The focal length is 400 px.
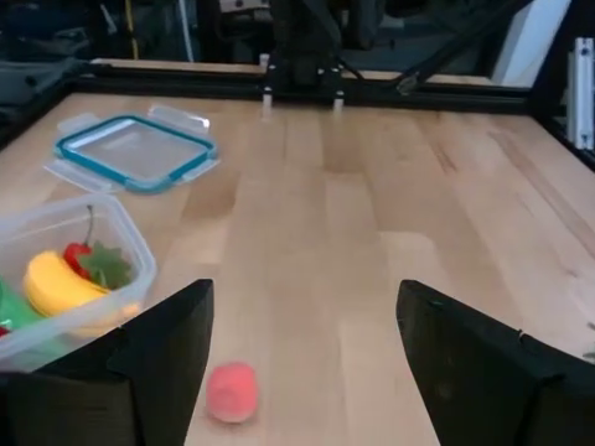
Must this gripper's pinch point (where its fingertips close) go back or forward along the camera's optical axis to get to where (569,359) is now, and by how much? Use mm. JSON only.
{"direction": "back", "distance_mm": 43}

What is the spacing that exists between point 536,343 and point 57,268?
0.284 metres

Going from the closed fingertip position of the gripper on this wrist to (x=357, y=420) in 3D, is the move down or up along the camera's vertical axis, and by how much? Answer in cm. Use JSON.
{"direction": "down", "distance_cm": 9.6}

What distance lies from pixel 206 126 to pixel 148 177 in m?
0.114

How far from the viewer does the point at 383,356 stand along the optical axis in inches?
10.83

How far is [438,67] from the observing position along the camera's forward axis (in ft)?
1.939

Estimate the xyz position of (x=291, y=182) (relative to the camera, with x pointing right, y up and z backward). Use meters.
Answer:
(-0.007, 0.044, -0.439)

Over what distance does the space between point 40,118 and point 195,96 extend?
0.718 ft

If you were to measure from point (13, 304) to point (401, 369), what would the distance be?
25.5cm

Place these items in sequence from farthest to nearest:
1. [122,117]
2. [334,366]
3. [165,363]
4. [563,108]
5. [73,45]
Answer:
[73,45]
[563,108]
[122,117]
[334,366]
[165,363]

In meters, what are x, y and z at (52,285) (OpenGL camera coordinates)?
(-0.163, -0.042, -0.254)

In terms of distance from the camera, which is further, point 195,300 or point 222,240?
point 222,240

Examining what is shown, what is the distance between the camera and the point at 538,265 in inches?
14.27

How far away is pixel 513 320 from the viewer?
1.018 feet

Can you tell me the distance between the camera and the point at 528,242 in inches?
15.32

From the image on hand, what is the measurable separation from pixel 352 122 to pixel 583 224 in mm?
301

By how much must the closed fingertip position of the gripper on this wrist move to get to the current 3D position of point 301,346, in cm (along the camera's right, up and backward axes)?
(0.0, -6.4, -16.5)

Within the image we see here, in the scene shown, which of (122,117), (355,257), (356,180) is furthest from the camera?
(122,117)

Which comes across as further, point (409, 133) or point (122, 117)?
point (409, 133)

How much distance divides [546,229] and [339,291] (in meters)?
0.233

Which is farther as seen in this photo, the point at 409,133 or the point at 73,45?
the point at 73,45

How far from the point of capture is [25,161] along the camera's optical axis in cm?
43.2

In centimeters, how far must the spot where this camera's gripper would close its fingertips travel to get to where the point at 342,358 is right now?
17.7

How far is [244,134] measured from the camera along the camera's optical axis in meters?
0.526

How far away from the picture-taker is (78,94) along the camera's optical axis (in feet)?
1.944

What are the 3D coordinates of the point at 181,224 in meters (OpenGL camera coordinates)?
(-0.108, -0.002, -0.367)

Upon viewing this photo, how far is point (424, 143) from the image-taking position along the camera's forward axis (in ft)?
1.777
